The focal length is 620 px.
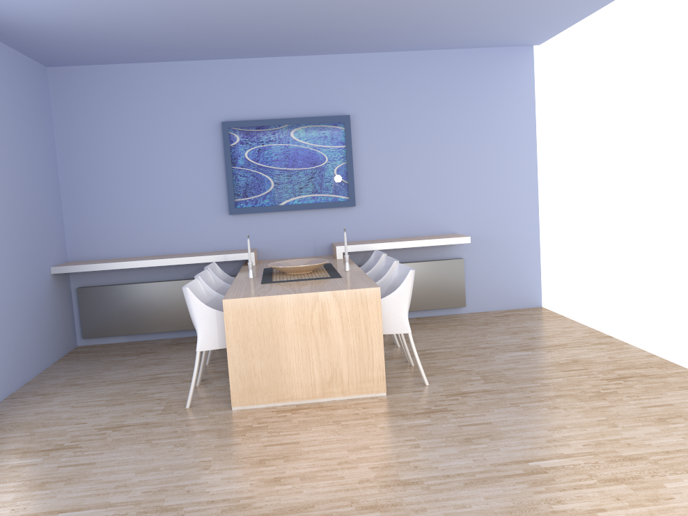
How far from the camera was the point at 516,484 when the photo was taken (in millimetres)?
2743

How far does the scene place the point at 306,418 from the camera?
12.2 feet

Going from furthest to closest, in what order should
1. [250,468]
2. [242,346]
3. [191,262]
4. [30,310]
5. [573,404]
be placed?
[191,262], [30,310], [242,346], [573,404], [250,468]

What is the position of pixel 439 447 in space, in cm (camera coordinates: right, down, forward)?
(49, 98, 318)

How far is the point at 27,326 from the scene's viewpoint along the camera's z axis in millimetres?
5001

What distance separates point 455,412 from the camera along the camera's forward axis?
3.66 m

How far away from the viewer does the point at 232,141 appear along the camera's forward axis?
6001mm

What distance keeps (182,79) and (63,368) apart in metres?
2.88

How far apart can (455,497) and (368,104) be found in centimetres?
434

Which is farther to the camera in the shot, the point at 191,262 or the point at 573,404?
the point at 191,262

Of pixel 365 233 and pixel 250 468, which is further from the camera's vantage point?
pixel 365 233

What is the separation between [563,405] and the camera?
366cm

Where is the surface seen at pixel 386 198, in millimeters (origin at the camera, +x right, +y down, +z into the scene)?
(435, -602, 6272)

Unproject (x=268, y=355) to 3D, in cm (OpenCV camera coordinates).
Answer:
(-48, 62, 394)

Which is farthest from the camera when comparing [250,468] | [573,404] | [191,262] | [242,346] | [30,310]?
[191,262]

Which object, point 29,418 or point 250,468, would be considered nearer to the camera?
point 250,468

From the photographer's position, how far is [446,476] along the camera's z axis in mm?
2859

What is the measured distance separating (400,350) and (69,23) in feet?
11.7

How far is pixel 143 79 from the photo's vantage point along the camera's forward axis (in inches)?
233

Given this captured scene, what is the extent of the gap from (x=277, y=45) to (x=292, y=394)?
324 centimetres

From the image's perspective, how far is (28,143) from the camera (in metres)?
5.29

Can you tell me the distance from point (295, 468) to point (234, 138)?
12.4 feet

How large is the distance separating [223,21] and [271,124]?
4.60ft
